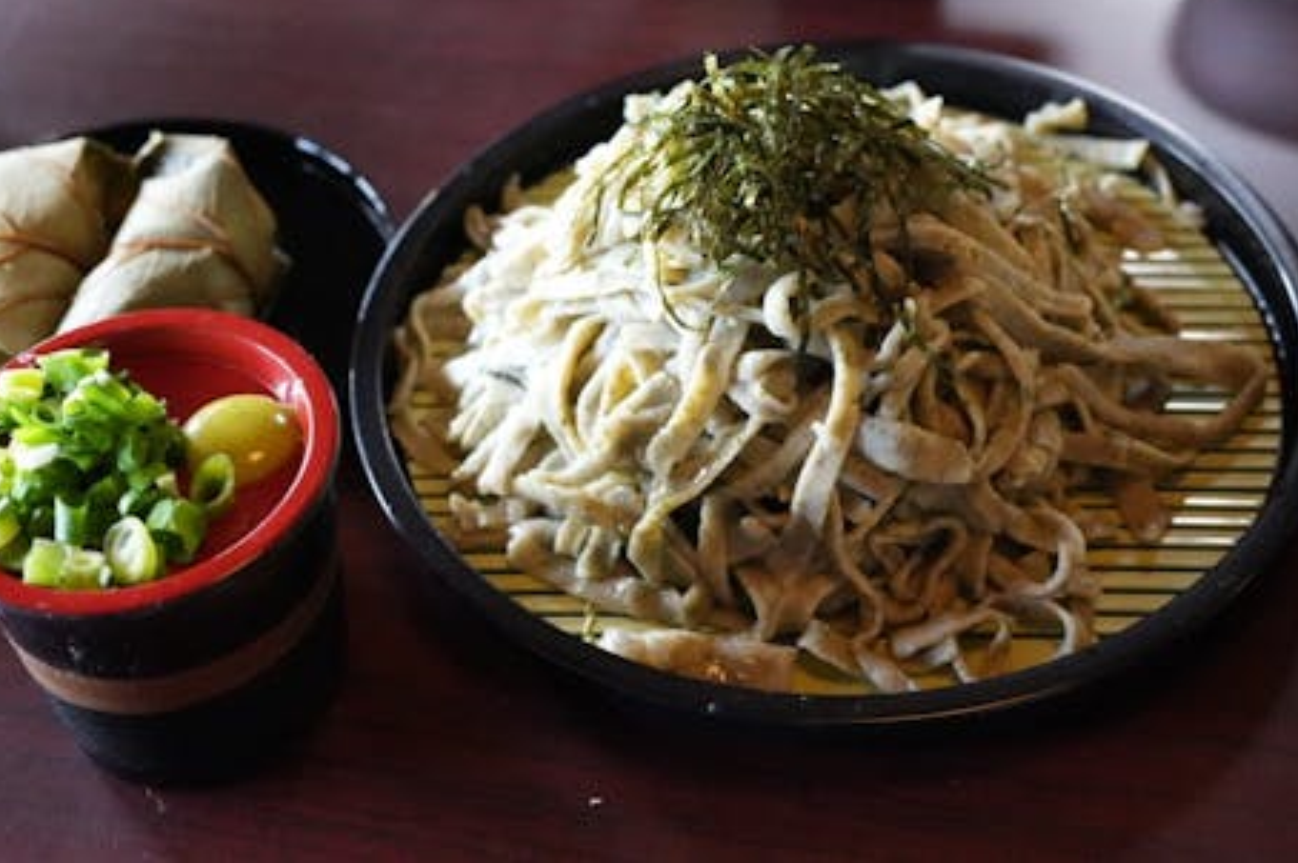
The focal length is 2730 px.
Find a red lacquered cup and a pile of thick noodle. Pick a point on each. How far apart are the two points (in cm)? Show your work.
Red lacquered cup: at (207, 612), depth ≈ 55.6 cm
Pile of thick noodle: at (821, 418), depth ≈ 60.4 cm
Gap in the image plane ≈ 13.5 cm
Depth gap = 60.4 - 55.6 = 4.8 cm
Distance = √(gap in the image plane² + depth gap²) = √(13.5² + 4.8²) = 14.3 cm
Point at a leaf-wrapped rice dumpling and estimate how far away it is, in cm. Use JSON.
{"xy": [4, 264], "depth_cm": 68.0}
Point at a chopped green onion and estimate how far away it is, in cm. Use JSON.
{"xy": [84, 478], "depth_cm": 56.1}
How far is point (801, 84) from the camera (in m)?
0.617
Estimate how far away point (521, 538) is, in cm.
61.5
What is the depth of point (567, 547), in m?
0.613
